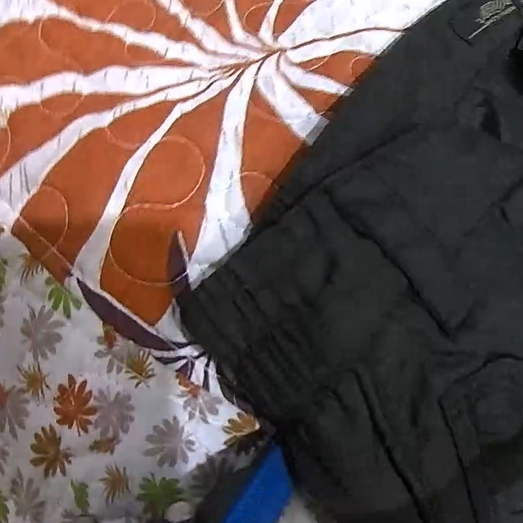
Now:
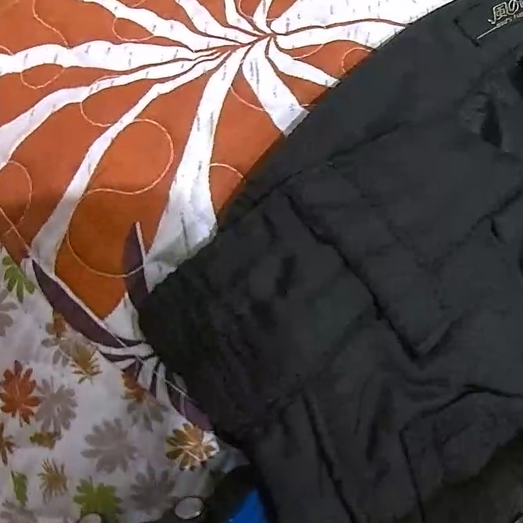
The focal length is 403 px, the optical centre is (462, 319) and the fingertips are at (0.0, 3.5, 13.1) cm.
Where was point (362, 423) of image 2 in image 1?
[405, 395]
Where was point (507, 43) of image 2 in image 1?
[496, 39]
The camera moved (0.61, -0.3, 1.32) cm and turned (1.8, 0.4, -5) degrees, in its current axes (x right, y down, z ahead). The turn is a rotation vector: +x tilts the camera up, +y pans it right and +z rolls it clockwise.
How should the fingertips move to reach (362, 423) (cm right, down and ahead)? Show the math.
Same point in image 1: (405, 395)
Lens distortion: too large to triangulate
Depth by eye ≈ 9.5 cm
Right of the camera ≈ -2.5 cm
Down from the camera ≈ 2.6 cm
From the fingertips = (right, down, depth) - fingertips = (-2.5, 2.6, 9.5) - (0.0, 3.5, 13.1) = (-2.5, -0.9, -3.6) cm
Would closing now pinch that exact spot? maybe
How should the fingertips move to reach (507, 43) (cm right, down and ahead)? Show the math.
Same point in image 1: (496, 39)
Lens distortion: too large to triangulate
Depth by eye ≈ 13.9 cm
Right of the camera ≈ 1.8 cm
Down from the camera ≈ -11.5 cm
From the fingertips = (right, down, depth) - fingertips = (1.8, -11.5, 13.9) - (0.0, 3.5, 13.1) = (1.8, -15.0, 0.8) cm
Would closing now pinch that exact spot? no
